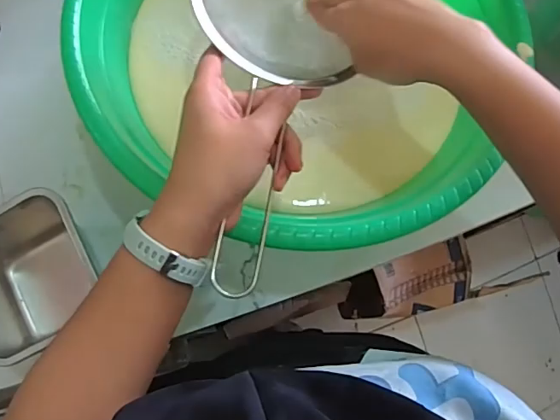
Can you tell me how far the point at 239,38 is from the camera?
38.0 cm

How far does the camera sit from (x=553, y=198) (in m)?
0.296

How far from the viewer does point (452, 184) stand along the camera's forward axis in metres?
0.365

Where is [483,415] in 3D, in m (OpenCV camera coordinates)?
(0.099, 0.097, 0.226)

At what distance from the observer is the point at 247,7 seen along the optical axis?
0.397 meters

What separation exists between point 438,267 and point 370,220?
0.624 meters

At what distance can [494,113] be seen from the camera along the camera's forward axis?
29.4cm

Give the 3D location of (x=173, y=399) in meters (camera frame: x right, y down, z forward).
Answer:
(-0.057, 0.103, 0.269)

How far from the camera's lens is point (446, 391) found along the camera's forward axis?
0.821ft

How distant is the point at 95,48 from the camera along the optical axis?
15.64 inches

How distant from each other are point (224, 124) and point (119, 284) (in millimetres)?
113

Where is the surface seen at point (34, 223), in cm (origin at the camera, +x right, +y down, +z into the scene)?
(-22.7, 1.2, 45.1)

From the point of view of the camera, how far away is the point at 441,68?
30.1 cm

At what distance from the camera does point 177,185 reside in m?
0.311
